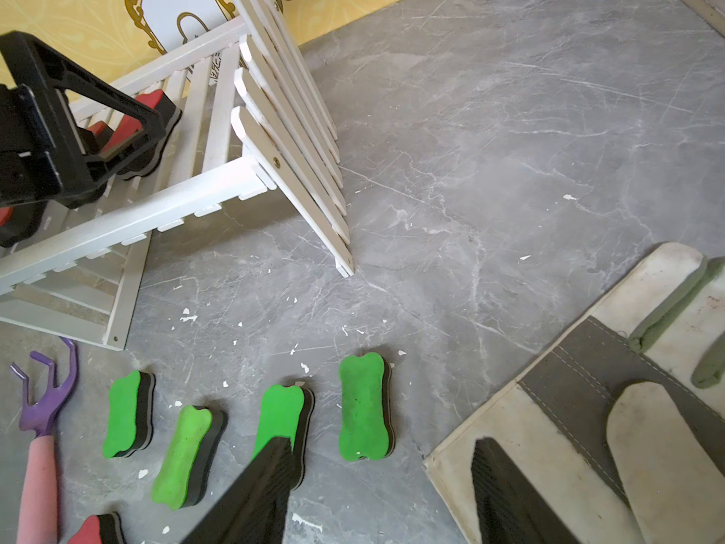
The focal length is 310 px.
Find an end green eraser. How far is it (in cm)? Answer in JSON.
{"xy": [129, 433], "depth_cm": 29.2}
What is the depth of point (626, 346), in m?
0.218
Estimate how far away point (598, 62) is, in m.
0.335
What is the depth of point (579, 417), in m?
0.210
